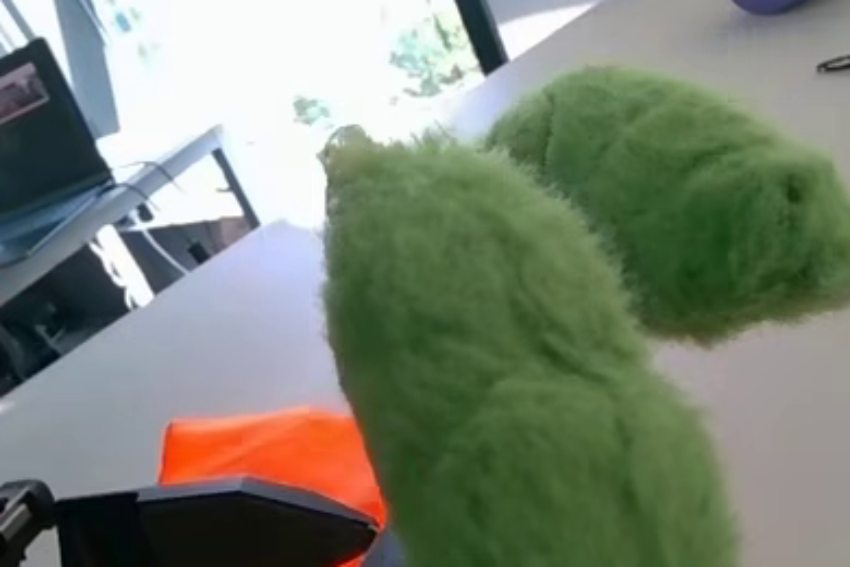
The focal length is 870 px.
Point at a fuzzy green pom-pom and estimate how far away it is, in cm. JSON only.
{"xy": [733, 230], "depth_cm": 6.8}
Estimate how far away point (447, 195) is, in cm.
6.1
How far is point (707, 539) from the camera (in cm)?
6.0
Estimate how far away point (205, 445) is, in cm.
29.8
